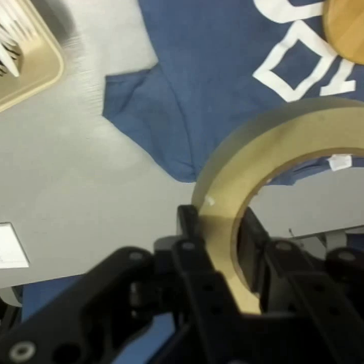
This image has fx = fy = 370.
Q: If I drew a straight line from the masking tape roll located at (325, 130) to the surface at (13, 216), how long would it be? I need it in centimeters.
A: Roughly 55.1 centimeters
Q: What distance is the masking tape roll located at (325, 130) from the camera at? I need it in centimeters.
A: Roughly 14.2 centimeters
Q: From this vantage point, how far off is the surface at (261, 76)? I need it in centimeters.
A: Roughly 45.4 centimeters
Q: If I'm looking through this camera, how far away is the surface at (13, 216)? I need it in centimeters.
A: Roughly 58.0 centimeters
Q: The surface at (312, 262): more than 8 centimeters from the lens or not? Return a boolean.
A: True
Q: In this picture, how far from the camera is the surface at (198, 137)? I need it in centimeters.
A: Roughly 51.0 centimeters
